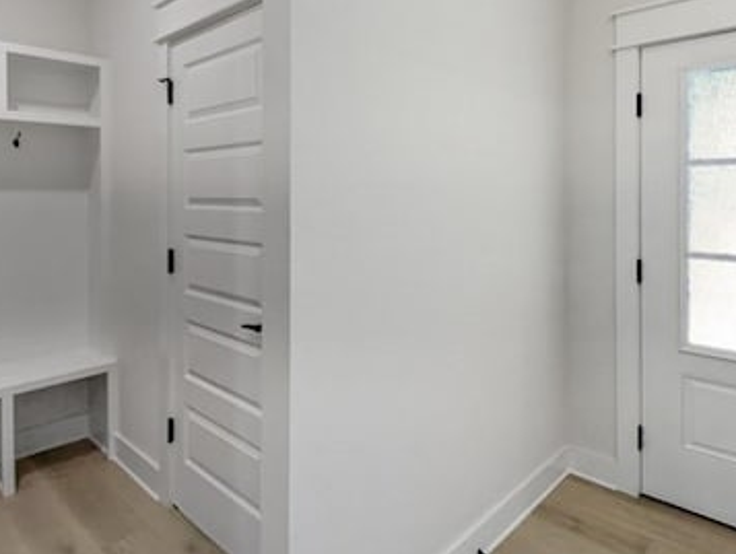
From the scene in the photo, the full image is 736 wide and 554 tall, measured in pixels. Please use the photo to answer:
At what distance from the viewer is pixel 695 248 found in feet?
6.98

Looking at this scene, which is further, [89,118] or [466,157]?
[89,118]

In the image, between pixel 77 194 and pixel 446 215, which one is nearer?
pixel 446 215

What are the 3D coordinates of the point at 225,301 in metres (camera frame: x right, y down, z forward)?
(-0.52, 0.07, 1.99)

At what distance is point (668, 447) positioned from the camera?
7.61ft

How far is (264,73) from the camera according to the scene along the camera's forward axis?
1302mm

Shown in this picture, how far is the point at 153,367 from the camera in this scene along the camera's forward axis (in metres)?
2.41

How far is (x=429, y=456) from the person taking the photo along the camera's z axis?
6.03 feet

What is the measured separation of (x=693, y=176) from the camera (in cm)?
209

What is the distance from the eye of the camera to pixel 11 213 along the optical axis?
2.53 m

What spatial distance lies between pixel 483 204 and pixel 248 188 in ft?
2.80

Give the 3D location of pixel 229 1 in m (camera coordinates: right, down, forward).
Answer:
(-0.48, -0.96, 1.71)

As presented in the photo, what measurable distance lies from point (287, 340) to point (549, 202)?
1503 millimetres

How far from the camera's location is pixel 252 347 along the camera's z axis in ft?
6.19

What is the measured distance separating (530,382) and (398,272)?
1.03 metres

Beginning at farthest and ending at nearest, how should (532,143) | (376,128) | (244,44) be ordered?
1. (532,143)
2. (244,44)
3. (376,128)

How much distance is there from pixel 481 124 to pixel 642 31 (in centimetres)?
92

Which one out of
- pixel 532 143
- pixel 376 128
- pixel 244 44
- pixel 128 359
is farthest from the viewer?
pixel 128 359

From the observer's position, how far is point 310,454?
56.8 inches

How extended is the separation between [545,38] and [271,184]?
156 centimetres

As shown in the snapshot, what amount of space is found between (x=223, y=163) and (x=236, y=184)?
112mm

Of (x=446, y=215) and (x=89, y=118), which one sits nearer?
(x=446, y=215)

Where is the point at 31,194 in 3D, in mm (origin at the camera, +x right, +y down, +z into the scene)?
(-1624, -421, 2581)
